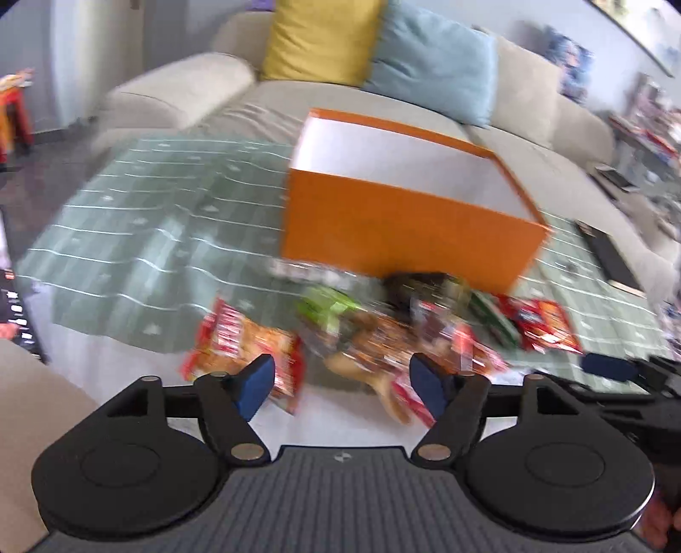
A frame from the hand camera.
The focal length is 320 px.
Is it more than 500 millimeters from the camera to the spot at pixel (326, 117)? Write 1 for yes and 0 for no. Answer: 0
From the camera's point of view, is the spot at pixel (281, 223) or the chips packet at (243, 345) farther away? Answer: the spot at pixel (281, 223)
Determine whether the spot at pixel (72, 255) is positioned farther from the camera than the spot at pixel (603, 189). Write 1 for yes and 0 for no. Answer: 0
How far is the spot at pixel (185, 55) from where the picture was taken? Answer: About 1091 millimeters.
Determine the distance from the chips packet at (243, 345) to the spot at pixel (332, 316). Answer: I get 77 millimeters.
